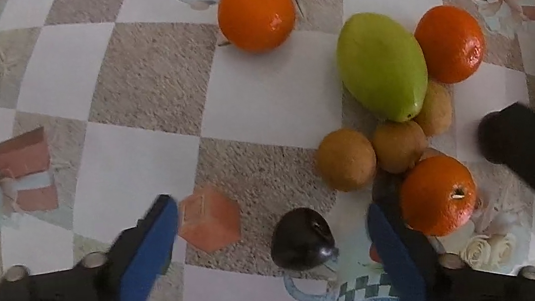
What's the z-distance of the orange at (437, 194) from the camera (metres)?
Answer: Somewhere near 0.106 metres.
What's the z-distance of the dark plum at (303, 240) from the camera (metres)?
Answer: Somewhere near 0.110 metres.
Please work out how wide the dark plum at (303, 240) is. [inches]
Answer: Roughly 1.0 inches.
